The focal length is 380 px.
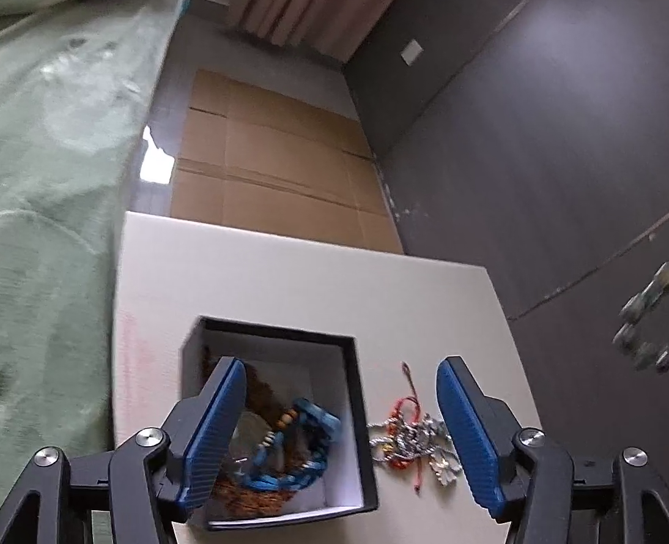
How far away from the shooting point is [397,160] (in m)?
1.215

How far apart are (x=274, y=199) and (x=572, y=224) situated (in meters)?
0.739

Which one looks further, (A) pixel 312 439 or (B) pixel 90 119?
(B) pixel 90 119

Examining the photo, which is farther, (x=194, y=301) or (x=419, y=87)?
(x=419, y=87)

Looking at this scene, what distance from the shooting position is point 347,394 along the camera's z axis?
0.231 metres

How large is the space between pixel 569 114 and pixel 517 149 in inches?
6.65

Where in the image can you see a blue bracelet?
(303, 458)

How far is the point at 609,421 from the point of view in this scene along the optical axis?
1.813 ft

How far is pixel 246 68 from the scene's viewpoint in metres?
1.240

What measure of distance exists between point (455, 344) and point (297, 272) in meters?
0.187

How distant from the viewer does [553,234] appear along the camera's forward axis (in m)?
0.728

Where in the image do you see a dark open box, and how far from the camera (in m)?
(359, 427), 0.217 m

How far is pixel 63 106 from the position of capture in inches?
10.49

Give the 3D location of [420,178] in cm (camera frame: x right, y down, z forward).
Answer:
(26.5, -28.8, 111.8)

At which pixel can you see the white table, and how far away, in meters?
[306,279], 0.322 meters

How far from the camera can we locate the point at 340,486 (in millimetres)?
218

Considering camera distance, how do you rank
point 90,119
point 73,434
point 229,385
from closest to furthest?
point 229,385 → point 73,434 → point 90,119

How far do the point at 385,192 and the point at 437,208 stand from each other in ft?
0.854

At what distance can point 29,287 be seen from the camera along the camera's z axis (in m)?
0.189

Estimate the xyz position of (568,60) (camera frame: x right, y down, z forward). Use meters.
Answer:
(0.572, -0.515, 0.682)

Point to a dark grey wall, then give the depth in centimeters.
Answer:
[611,114], 59.9 centimeters
